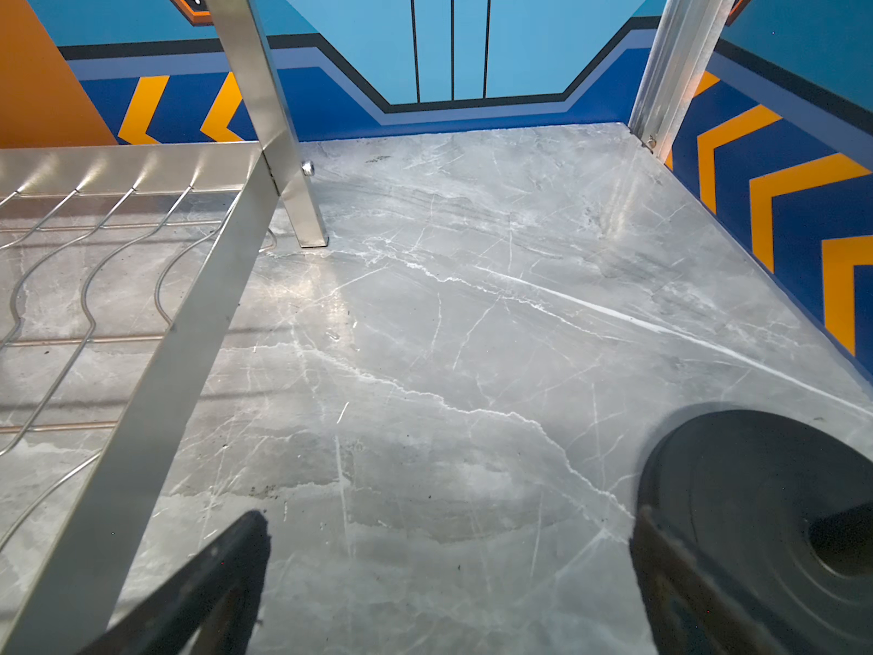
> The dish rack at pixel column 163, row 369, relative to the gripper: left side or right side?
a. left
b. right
a. left
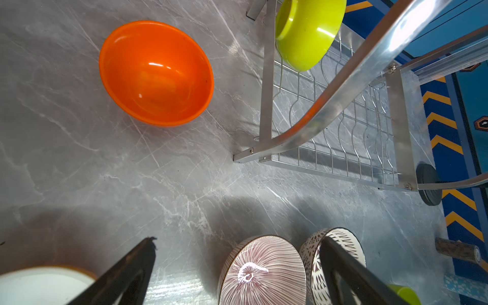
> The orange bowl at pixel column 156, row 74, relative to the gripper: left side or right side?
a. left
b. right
a. left
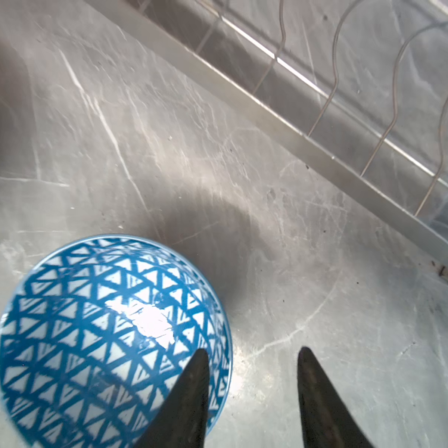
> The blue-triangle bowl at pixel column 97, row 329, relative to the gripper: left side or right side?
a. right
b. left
b. left
